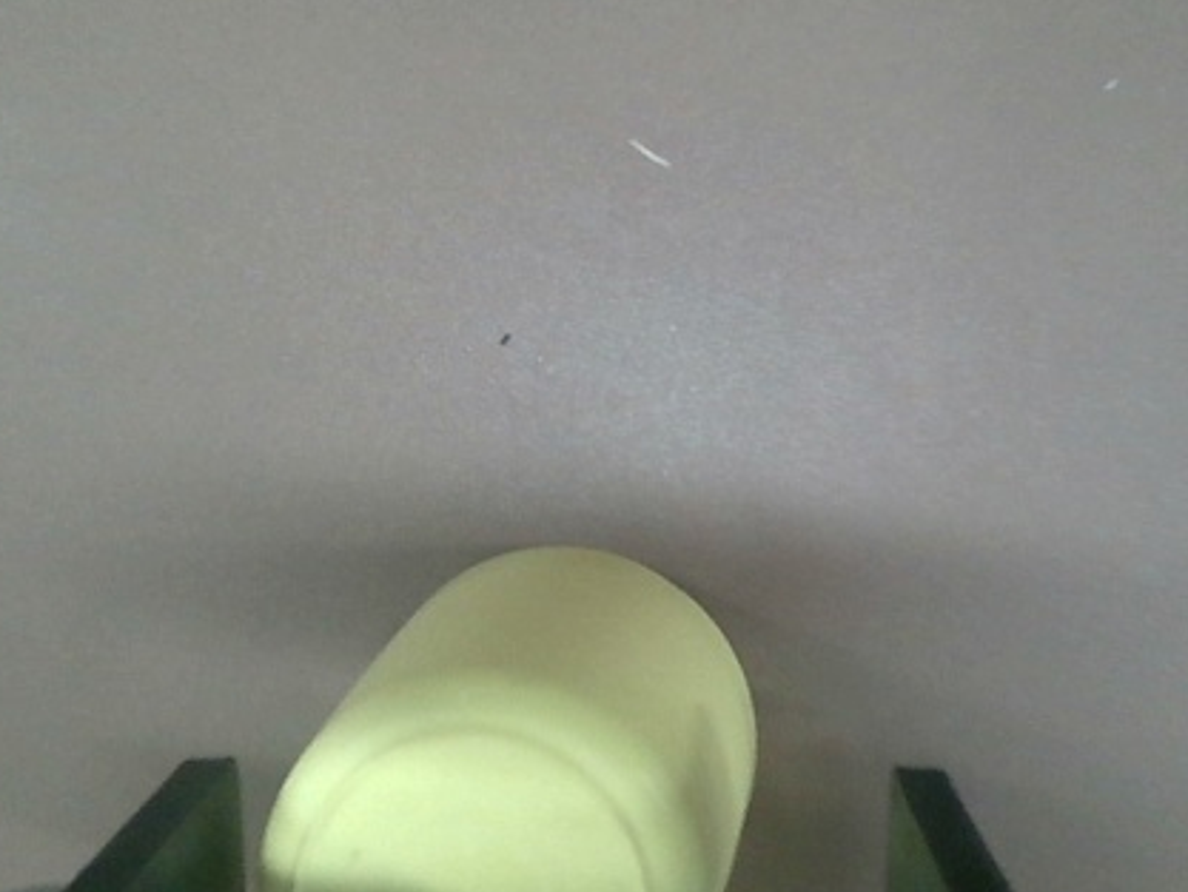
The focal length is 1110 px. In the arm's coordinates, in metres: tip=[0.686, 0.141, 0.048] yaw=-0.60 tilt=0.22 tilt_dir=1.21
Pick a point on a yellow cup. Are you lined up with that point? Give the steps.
Yellow cup: pixel (499, 847)
Going straight down, the gripper lands at: (575, 796)
Offset right in the picture ≈ -0.004 m
Offset up in the picture ≈ 0.003 m
Picture right, in the arm's axes = (cos(yaw), sin(yaw)) = (cos(-0.60), sin(-0.60)) = (0.825, -0.565)
Picture up, in the arm's axes = (-sin(yaw), cos(yaw)) = (0.565, 0.825)
Move = offset right * picture right + offset up * picture up = -0.004 * (0.825, -0.565) + 0.003 * (0.565, 0.825) = (-0.002, 0.005) m
Target = tip + move = (0.686, 0.141) + (-0.002, 0.005) = (0.684, 0.146) m
Distance to move = sqrt((-0.002)^2 + 0.005^2) = 0.005 m
Lined up (within 0.02 m)? 0.005 < 0.02, so yes
